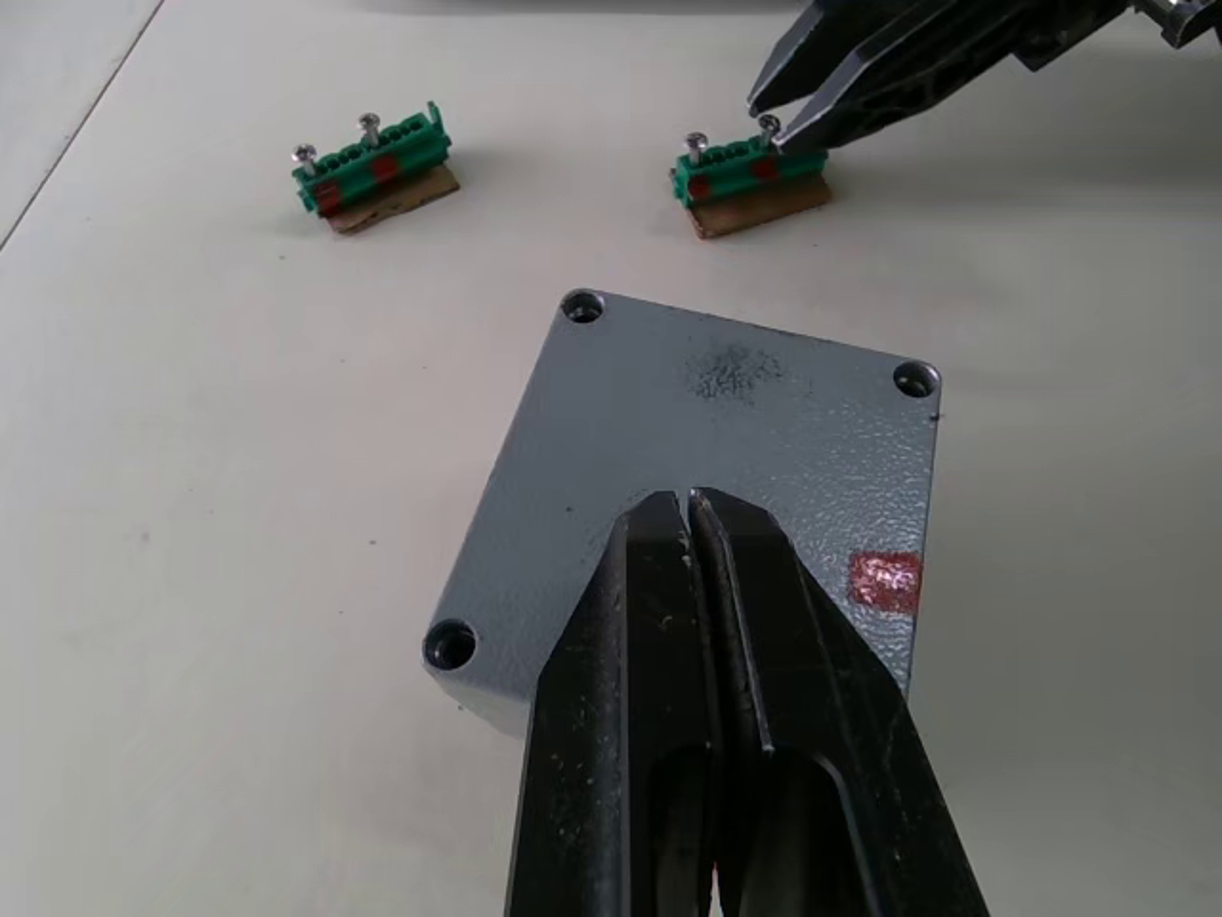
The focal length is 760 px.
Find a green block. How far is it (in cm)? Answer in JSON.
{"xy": [413, 144], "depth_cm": 22.6}
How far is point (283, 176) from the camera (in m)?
0.241
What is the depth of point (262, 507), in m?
0.187
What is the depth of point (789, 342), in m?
0.135
